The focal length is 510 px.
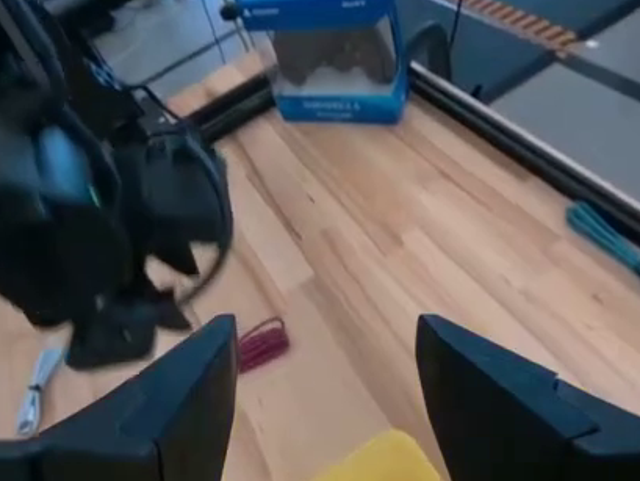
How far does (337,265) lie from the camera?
1.814ft

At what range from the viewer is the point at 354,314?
0.509 m

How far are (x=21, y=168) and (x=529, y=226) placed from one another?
46.3 cm

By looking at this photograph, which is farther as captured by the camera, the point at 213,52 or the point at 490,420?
the point at 213,52

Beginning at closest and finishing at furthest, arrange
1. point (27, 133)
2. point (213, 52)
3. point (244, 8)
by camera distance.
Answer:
point (27, 133), point (244, 8), point (213, 52)

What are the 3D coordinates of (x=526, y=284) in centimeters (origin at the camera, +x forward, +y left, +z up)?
(48.4, -19.1, -4.1)

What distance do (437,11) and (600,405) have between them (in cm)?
252.5

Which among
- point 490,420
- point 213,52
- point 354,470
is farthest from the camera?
point 213,52

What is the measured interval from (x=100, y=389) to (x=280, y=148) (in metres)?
0.382

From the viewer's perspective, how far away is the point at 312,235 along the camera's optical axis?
590 mm

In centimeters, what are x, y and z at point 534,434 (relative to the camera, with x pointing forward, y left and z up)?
(6.7, -2.8, -2.5)

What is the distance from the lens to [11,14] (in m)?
0.213

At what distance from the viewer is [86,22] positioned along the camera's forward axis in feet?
3.127

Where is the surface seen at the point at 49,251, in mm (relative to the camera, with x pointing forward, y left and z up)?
(206, 114, -5)

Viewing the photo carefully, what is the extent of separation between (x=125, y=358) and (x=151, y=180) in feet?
0.349

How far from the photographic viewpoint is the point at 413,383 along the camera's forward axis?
45.1cm

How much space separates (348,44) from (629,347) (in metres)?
0.431

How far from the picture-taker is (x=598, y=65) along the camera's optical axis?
183.3 centimetres

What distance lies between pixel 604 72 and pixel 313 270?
1696 millimetres

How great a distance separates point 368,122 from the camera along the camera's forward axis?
26.88 inches

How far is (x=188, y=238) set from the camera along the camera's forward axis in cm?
31.5

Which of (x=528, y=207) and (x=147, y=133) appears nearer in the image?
(x=528, y=207)
